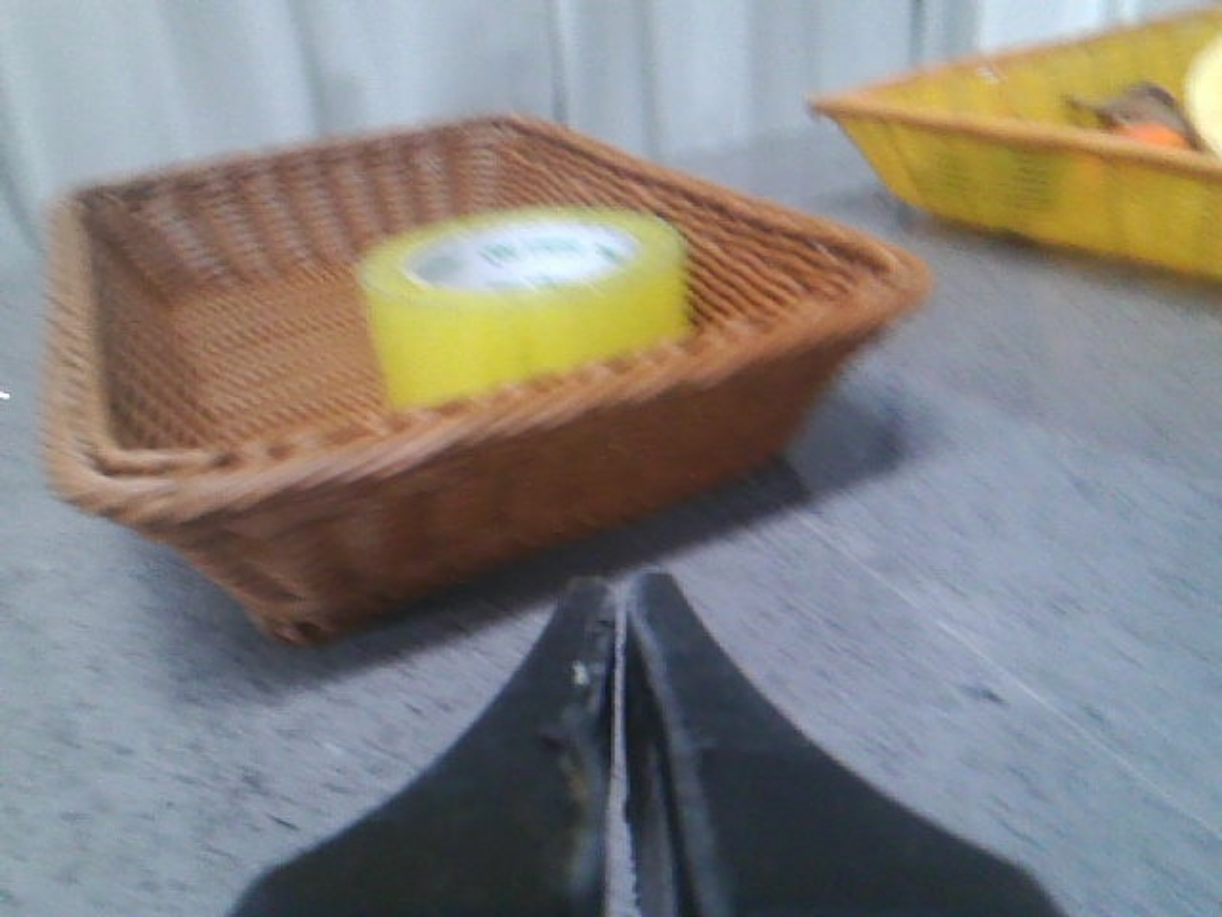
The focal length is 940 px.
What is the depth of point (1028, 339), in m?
0.387
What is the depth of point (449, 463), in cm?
21.3
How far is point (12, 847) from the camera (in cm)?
19.6
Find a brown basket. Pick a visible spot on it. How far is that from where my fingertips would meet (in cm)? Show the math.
Where the fingertips would meet: pixel (609, 688), depth ≈ 11.6 cm
Brown basket: pixel (575, 430), depth ≈ 22.6 cm
Ahead = object depth - fingertip depth = 22.6 - 11.6 = 11.0 cm
Right of the fingertips ≈ -0.8 cm
Down from the fingertips ≈ -3.1 cm
Straight-line distance = sqrt(ahead^2 + right^2 + down^2) = sqrt(11.0^2 + (-0.8)^2 + (-3.1)^2) = 11.5 cm
